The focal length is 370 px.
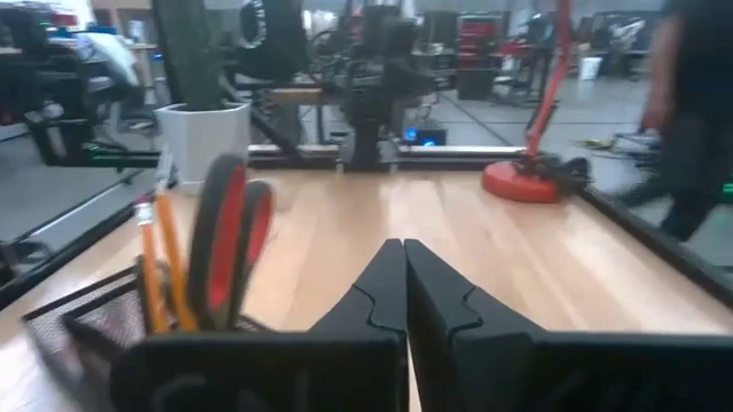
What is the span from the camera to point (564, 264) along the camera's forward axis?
1.429ft

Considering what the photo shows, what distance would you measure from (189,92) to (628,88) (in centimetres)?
569.2

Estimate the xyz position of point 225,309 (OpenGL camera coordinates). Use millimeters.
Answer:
(-66, -49, -174)

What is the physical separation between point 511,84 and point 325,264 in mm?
5716

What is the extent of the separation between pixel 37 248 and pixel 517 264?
1.828ft

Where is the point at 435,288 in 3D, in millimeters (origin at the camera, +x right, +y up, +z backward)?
(14, -17, -75)

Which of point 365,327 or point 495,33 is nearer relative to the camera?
point 365,327

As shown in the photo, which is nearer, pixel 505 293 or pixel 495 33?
pixel 505 293

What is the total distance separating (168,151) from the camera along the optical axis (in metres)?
0.680

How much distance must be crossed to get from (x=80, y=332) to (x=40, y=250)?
0.676ft

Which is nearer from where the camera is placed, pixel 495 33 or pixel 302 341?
pixel 302 341

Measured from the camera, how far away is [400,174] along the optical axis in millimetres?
731

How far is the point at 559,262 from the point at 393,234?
205 mm

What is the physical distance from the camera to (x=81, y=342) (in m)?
0.289

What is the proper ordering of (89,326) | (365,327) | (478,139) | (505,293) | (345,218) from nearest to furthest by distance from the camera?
(365,327), (89,326), (505,293), (345,218), (478,139)

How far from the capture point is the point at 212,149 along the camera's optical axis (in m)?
0.599

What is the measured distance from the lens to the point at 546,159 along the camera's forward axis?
65.4 cm

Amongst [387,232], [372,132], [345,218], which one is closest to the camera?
[387,232]

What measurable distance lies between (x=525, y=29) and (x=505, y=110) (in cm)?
114.7

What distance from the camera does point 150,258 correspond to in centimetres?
22.6

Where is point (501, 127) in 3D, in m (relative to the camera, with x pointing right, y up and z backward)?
(1.648, 0.940, -4.519)

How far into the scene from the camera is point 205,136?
0.586 m

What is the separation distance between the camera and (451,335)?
61 millimetres
